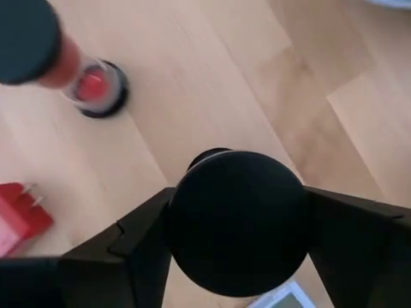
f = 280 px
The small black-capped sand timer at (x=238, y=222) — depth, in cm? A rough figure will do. Close to 9 cm.
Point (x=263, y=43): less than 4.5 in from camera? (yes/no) No.
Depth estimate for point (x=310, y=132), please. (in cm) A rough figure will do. It's 21 cm away.
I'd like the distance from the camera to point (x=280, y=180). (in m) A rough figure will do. It's roughly 0.09 m from the lens.
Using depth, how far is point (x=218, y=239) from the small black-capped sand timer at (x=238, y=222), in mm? About 8 mm, straight-line.
